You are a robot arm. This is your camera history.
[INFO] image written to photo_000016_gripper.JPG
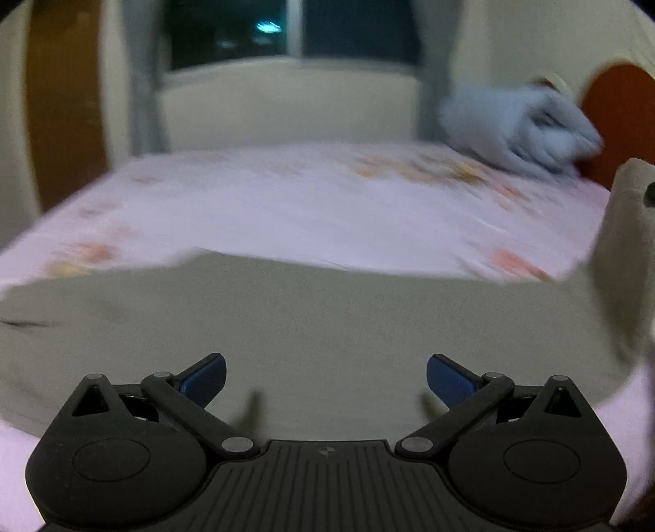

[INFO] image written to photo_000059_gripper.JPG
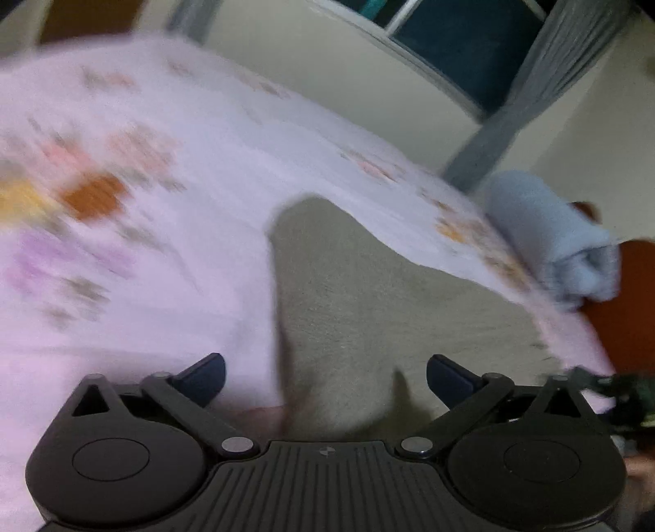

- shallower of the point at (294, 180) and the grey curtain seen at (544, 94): The point at (294, 180).
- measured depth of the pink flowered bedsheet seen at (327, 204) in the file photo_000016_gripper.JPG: 53.4 cm.
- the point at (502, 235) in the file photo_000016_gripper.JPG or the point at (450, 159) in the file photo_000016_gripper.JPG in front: The point at (502, 235) in the file photo_000016_gripper.JPG.
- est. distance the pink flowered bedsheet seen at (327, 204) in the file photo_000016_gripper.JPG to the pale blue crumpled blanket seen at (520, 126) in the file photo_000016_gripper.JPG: 75.8 cm.
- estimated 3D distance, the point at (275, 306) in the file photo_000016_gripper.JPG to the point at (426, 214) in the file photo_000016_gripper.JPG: 33.7 cm.
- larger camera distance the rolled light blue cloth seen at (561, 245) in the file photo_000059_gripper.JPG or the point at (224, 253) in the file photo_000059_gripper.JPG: The rolled light blue cloth seen at (561, 245) in the file photo_000059_gripper.JPG.
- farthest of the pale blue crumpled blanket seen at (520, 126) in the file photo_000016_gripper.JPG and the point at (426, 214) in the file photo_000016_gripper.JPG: The pale blue crumpled blanket seen at (520, 126) in the file photo_000016_gripper.JPG.
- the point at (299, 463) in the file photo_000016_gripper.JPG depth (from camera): 5.7 cm.
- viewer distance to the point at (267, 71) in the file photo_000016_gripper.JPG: 144.0 cm.
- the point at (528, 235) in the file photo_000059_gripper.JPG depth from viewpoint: 91.8 cm.
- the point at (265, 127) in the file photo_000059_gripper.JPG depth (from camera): 44.6 cm.
